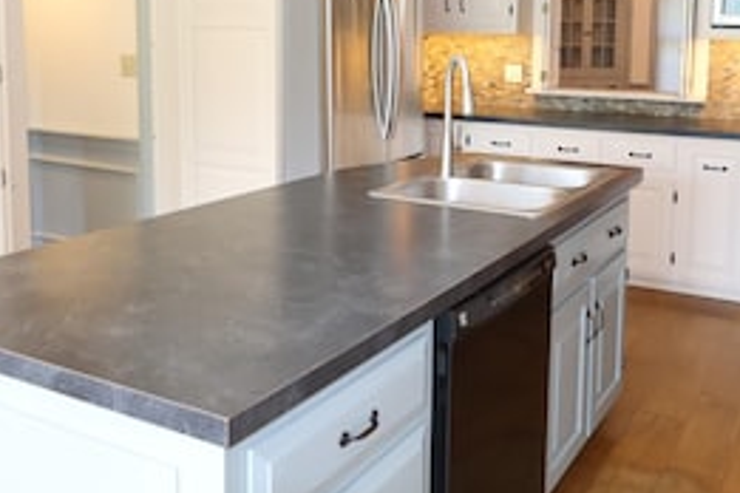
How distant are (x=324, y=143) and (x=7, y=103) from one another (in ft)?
4.51

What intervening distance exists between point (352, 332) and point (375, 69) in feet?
8.95

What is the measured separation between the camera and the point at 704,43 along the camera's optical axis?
14.8ft

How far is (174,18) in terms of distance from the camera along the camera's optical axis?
4067 millimetres

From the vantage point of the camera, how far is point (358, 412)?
152cm

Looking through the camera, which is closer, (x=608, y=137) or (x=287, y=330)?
(x=287, y=330)

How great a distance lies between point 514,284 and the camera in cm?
196

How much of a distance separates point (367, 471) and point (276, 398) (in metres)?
0.41

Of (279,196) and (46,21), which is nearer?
(279,196)

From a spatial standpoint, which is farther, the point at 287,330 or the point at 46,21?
the point at 46,21

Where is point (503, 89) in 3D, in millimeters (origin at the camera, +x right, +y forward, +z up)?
(859, 5322, 1020)

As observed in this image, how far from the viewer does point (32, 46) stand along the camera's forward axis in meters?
4.74

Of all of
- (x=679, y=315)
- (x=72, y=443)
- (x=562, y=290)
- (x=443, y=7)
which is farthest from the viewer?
(x=443, y=7)

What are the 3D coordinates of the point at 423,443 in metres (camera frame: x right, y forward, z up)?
(0.11, 1.78, -0.38)

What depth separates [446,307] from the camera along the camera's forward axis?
1.70 m

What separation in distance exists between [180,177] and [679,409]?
2513 millimetres

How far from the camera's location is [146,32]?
413 cm

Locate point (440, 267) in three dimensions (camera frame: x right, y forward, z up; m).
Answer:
(0.15, 1.81, -0.04)

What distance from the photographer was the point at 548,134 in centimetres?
463

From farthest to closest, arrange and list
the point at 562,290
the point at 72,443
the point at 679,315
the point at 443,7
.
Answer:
1. the point at 443,7
2. the point at 679,315
3. the point at 562,290
4. the point at 72,443

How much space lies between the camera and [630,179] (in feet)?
9.26

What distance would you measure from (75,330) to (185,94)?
2881 millimetres

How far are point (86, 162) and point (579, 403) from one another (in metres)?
3.19
